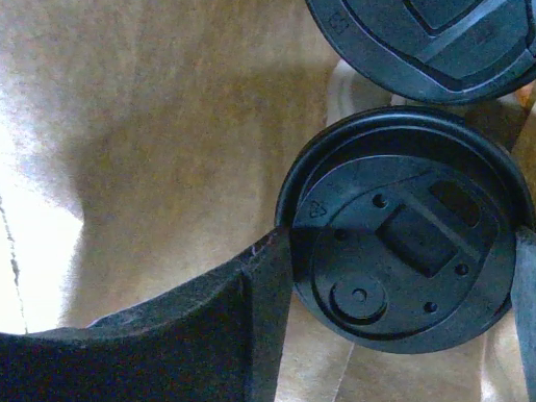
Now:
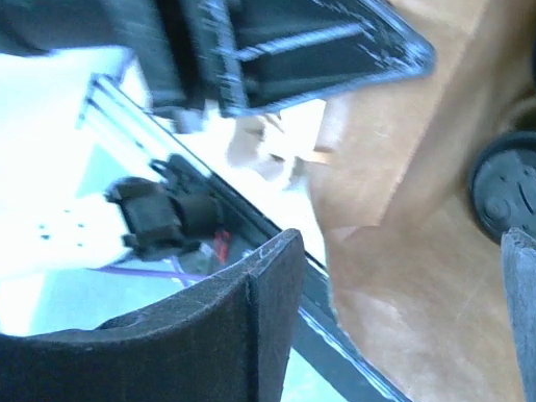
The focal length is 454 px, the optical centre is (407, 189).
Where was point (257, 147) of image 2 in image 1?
out of view
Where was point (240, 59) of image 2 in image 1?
out of view
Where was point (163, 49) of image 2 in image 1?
moved
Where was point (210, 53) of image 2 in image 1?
out of view
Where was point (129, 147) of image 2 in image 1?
out of view
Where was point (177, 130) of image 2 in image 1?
moved
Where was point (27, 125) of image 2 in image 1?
out of view
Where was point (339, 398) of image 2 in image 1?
out of view
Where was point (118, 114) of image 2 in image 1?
out of view
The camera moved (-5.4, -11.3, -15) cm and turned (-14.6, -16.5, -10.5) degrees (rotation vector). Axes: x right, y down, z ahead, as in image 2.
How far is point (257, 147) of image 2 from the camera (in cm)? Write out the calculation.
Same point in image 1: out of view, so can't triangulate
Depth by eye ≈ 52.3 cm
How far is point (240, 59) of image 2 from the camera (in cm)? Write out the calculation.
Same point in image 1: out of view, so can't triangulate
Depth by eye ≈ 15.3 cm
